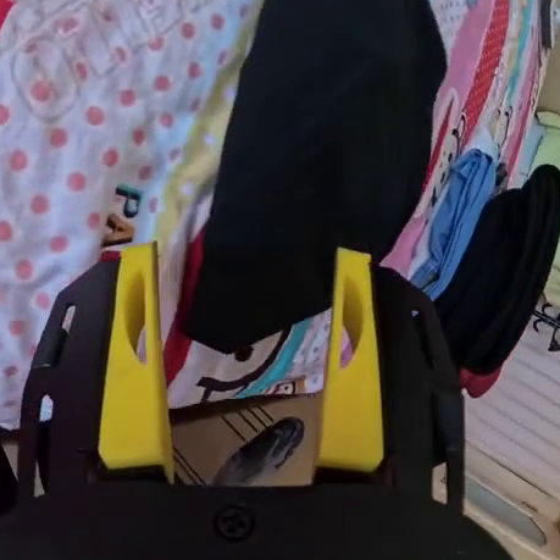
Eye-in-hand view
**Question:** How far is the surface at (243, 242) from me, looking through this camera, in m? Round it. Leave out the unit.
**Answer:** 0.20

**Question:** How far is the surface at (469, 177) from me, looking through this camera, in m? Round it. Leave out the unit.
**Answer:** 0.45

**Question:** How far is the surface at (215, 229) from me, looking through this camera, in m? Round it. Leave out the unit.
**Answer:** 0.18

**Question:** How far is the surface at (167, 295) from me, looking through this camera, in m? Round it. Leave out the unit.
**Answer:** 0.18

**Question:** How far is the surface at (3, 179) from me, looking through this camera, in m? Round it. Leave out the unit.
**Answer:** 0.10

